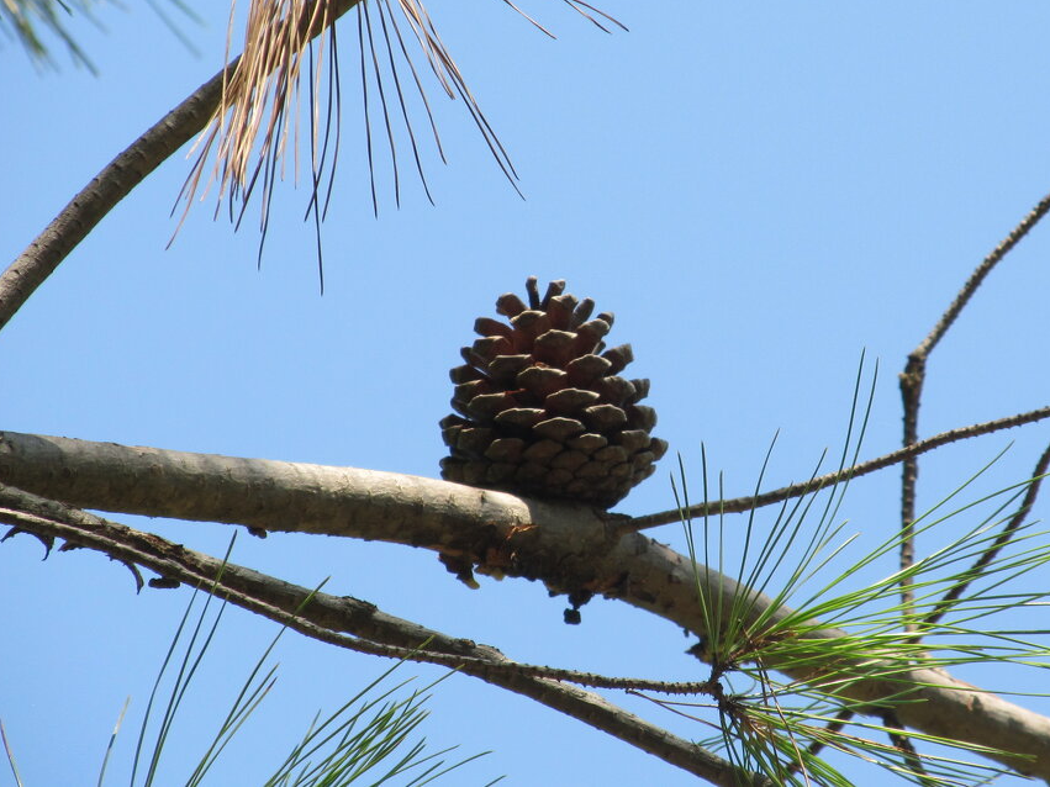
Input: Give me the depth of the brown pine cone near column 548, row 403.
(A) 59.3 cm (B) 7.5 cm (C) 29.7 cm (D) 14.9 cm
Output: (A)
Input: Not the length, the width: how wide is the brown pine cone near column 548, row 403?
(A) 12.9 cm (B) 20.1 cm (C) 8.3 cm
Output: (C)
Input: Please compute the straight-line distance between the brown pine cone near column 548, row 403 and the thin branch near column 942, row 439.
(A) 15.2 cm (B) 47.0 cm (C) 26.7 cm (D) 8.6 cm
Output: (A)
